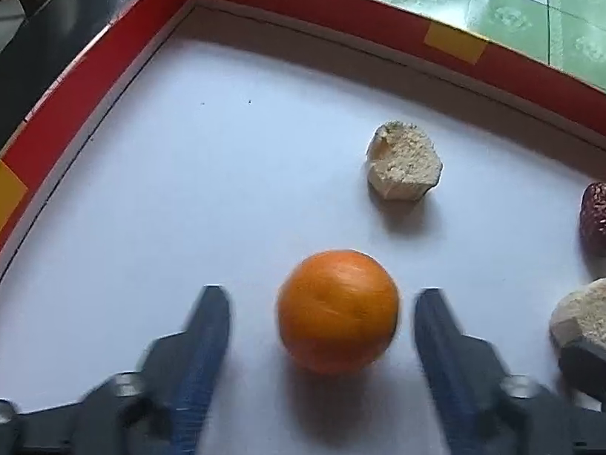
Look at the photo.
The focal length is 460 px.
Q: If this photo were printed on thin paper and viewed from the front, which side would the wrinkled date be on, left or right?
A: right
Q: Which would survive longer if the image were gradually cropped from the left: the wrinkled date or the pale chunk?
A: the wrinkled date
Q: Which side of the pale chunk would you tap to send it away from the middle of the picture, left or right?
A: left
